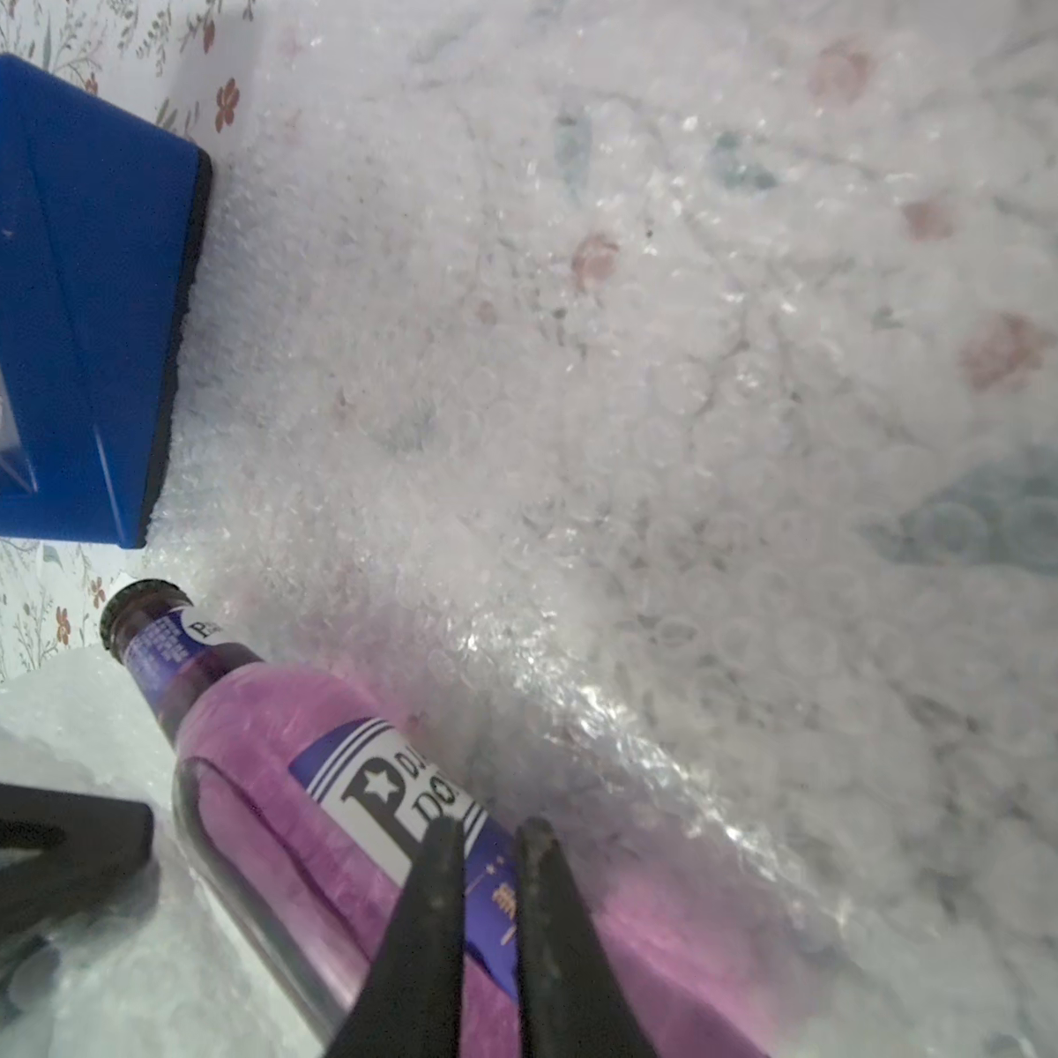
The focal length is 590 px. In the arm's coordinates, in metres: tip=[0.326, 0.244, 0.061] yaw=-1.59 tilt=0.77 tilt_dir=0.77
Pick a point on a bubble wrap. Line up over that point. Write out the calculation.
Bubble wrap: at (763, 383)
Where the gripper would land: (613, 768)
Gap right in the image ≈ 0.034 m
Gap up in the image ≈ 0.077 m
Image right, in the arm's axes = (cos(yaw), sin(yaw)) = (cos(-1.59), sin(-1.59)) = (-0.019, -1.000)
Image up, in the arm's axes = (-sin(yaw), cos(yaw)) = (1.000, -0.019)
Move = gap right × image right + gap up × image up = 0.034 × (-0.019, -1.000) + 0.077 × (1.000, -0.019) = (0.076, -0.035) m
New position = tip + move = (0.326, 0.244) + (0.076, -0.035) = (0.402, 0.209) m
Length of the move = √(0.076² + (-0.035)²) = 0.084 m
Lined up already (within 0.02 m)? 0.084 ≥ 0.02, so no
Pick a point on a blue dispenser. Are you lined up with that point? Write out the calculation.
Blue dispenser: at (87, 207)
Where the gripper would land: (613, 768)
Gap right in the image ≈ -0.167 m
Gap up in the image ≈ 0.152 m
Image right, in the arm's axes = (cos(yaw), sin(yaw)) = (cos(-1.59), sin(-1.59)) = (-0.019, -1.000)
Image up, in the arm's axes = (-sin(yaw), cos(yaw)) = (1.000, -0.019)
Move = gap right × image right + gap up × image up = -0.167 × (-0.019, -1.000) + 0.152 × (1.000, -0.019) = (0.155, 0.164) m
New position = tip + move = (0.326, 0.244) + (0.155, 0.164) = (0.481, 0.408) m
Length of the move = √(0.155² + 0.164²) = 0.226 m
Lined up (within 0.02 m)? 0.226 ≥ 0.02, so no
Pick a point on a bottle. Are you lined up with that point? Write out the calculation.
Bottle: at (311, 799)
Where the gripper would land: (613, 768)
Gap right in the image ≈ -0.042 m
Gap up in the image ≈ -0.001 m
Image right, in the arm's axes = (cos(yaw), sin(yaw)) = (cos(-1.59), sin(-1.59)) = (-0.019, -1.000)
Image up, in the arm's axes = (-sin(yaw), cos(yaw)) = (1.000, -0.019)
Move = gap right × image right + gap up × image up = -0.042 × (-0.019, -1.000) + (-0.001) × (1.000, -0.019) = (0.000, 0.042) m
New position = tip + move = (0.326, 0.244) + (0.000, 0.042) = (0.326, 0.286) m
Length of the move = √(0.000² + 0.042²) = 0.042 m
Lined up (within 0.02 m)? 0.042 ≥ 0.02, so no
